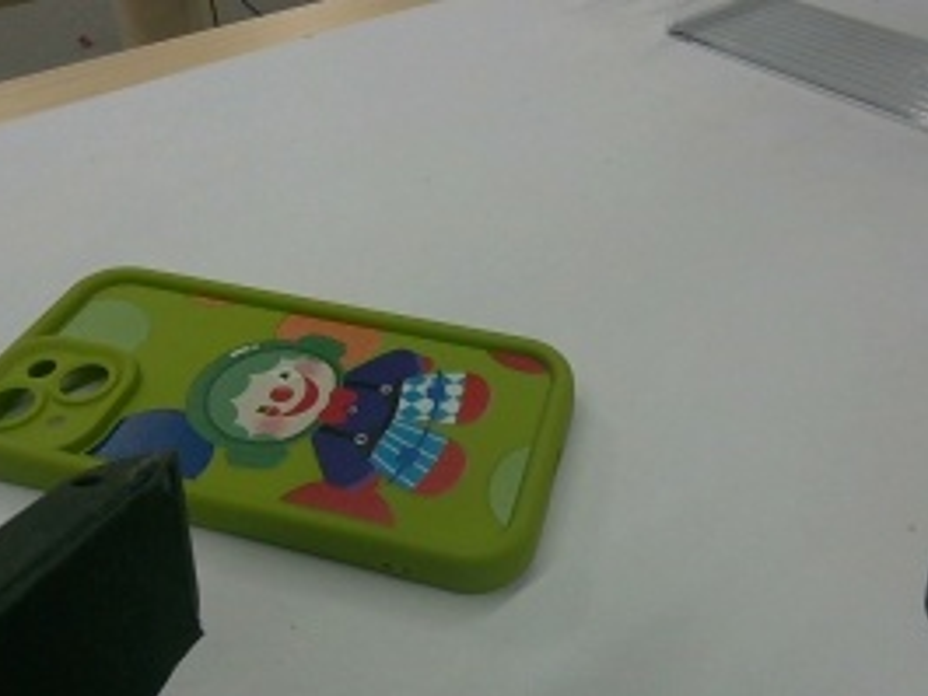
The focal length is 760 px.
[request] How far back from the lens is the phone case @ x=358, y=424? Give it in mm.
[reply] 194 millimeters
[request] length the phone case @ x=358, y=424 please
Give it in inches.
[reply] 5.9 inches
